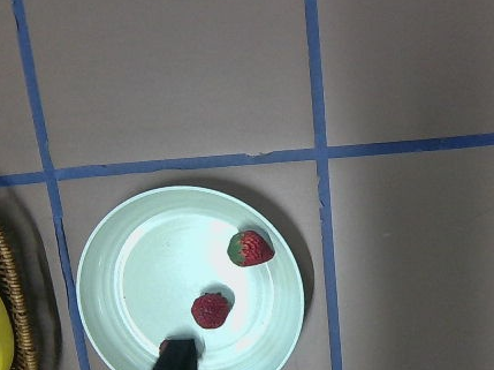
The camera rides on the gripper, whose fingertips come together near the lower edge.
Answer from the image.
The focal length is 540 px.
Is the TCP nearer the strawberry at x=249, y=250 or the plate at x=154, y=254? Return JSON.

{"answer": "strawberry"}

